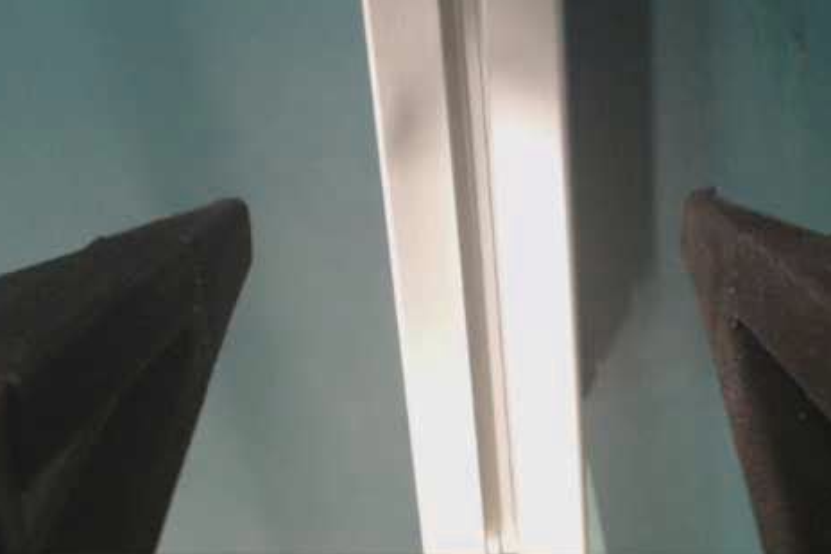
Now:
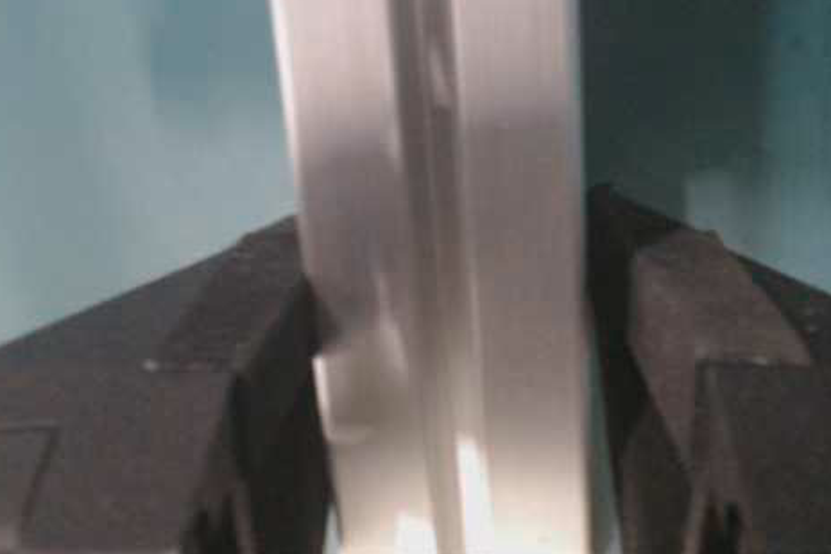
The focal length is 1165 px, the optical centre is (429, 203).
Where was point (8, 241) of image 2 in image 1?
[130, 150]
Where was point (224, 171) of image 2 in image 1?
[298, 93]
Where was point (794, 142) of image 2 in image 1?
[732, 64]
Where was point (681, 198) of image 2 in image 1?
[647, 108]
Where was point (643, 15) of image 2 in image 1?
out of view
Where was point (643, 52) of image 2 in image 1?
out of view
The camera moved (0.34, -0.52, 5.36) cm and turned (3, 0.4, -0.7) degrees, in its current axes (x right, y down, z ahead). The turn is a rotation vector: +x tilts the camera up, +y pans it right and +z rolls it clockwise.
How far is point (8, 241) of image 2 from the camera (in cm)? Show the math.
Same point in image 1: (130, 150)
Lens distortion: small
Without the rotation = (130, 150) rotated by (-3, -0.4, 0.7) degrees = (122, 207)
Shift in x = 122 - 8 = 114 px
Pixels from centre = 122 - 429 = -307 px
Depth = (focal length · move right - pixels from centre · move ahead) / shift = (1165 · 0.34 - (-307) · 5.36) / 114 = (396.1 - (-1645.52)) / 114 = 2041.62 / 114 = 17.9 cm
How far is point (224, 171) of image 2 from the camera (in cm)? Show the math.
Same point in image 1: (298, 93)
Lens distortion: small
Without the rotation = (298, 93) rotated by (-3, -0.4, 0.7) degrees = (291, 153)
Shift in x = 291 - 224 = 67 px
Pixels from centre = 291 - 429 = -138 px
Depth = (focal length · move right - pixels from centre · move ahead) / shift = (1165 · 0.34 - (-138) · 5.36) / 67 = (396.1 - (-739.68)) / 67 = 1135.78 / 67 = 17.0 cm
